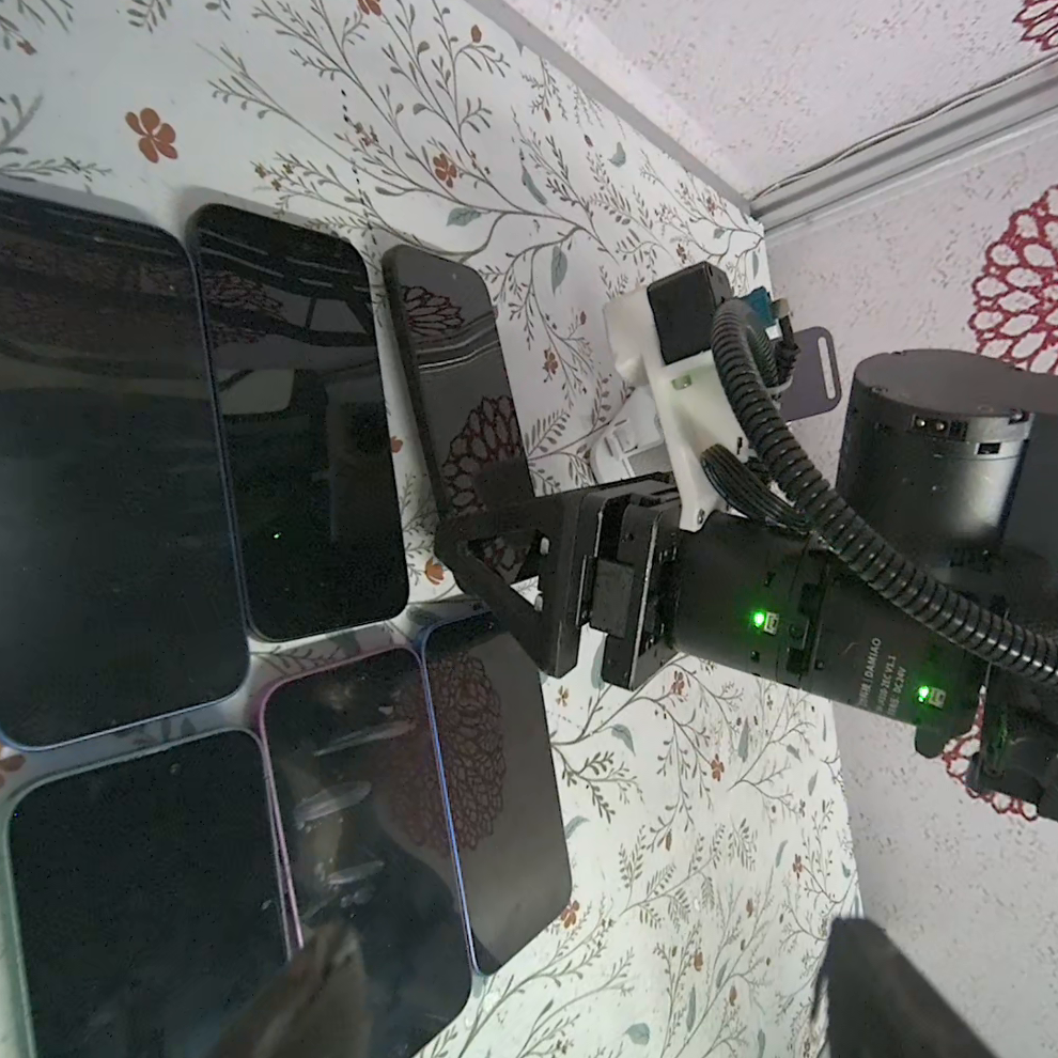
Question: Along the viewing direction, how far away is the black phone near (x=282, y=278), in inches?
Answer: 11 in

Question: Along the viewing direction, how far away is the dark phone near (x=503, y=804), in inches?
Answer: 13 in

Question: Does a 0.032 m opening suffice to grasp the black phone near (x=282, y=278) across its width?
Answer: no

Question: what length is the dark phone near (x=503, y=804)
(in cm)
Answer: 15 cm

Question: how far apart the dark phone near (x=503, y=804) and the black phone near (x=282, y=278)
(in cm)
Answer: 23 cm

